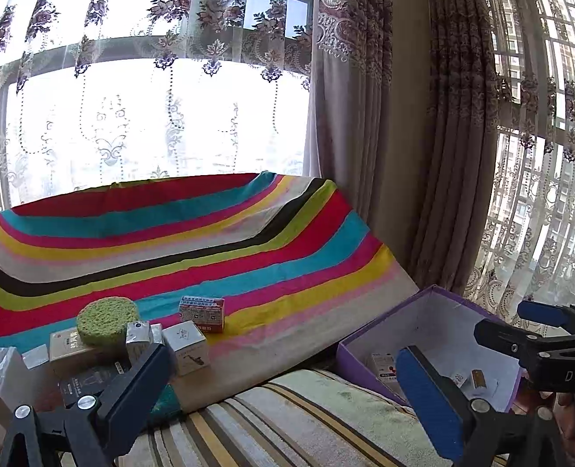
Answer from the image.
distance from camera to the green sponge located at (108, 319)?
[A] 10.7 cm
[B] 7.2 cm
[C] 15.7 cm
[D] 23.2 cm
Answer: D
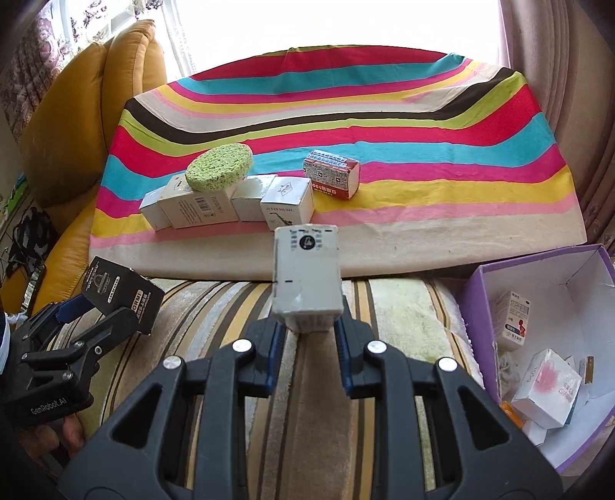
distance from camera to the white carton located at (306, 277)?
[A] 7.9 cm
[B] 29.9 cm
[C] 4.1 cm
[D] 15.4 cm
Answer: A
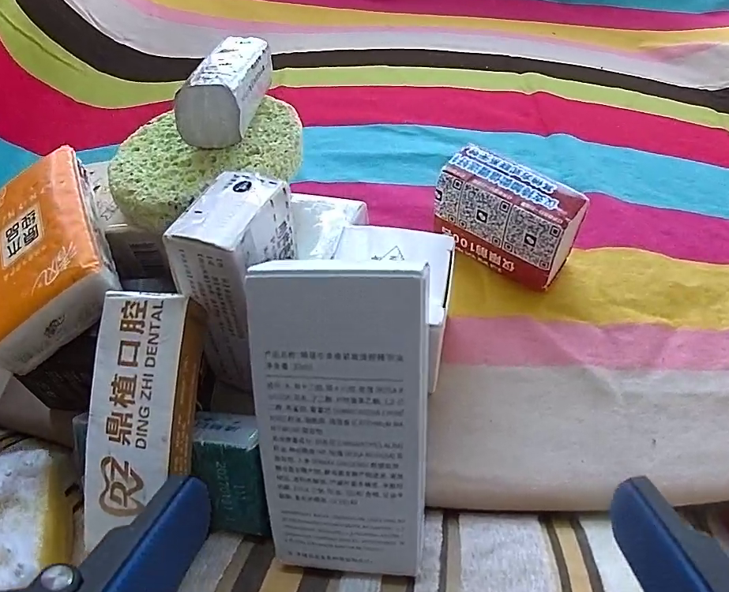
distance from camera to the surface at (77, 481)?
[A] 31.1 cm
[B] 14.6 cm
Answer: B
